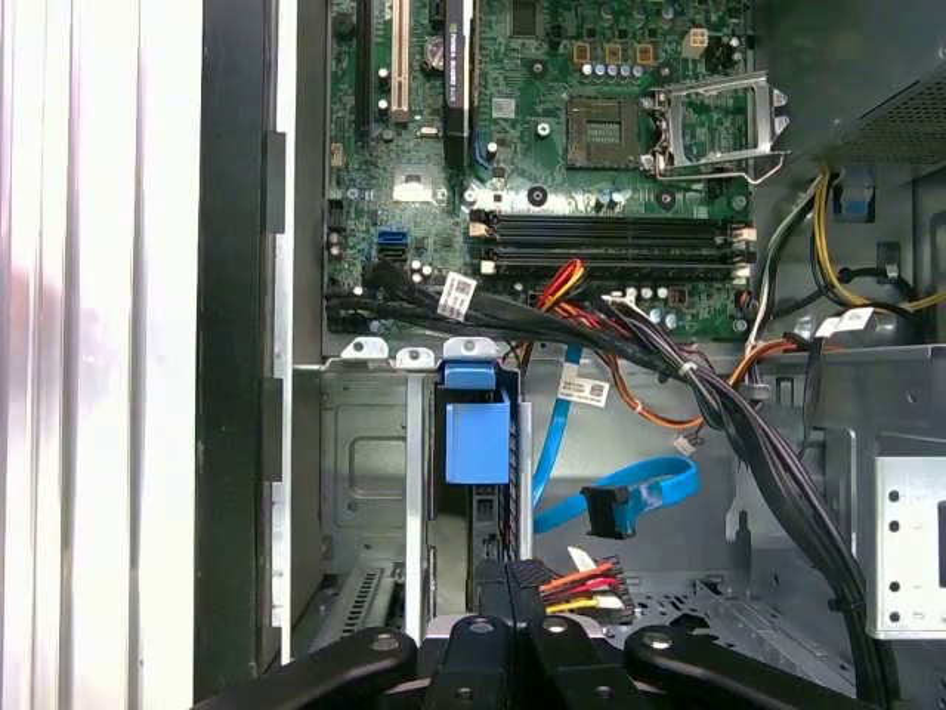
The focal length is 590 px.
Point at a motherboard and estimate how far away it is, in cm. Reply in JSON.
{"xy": [510, 136], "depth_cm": 33.7}
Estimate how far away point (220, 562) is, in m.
0.17
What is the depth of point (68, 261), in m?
0.35
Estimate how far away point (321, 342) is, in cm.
33.9
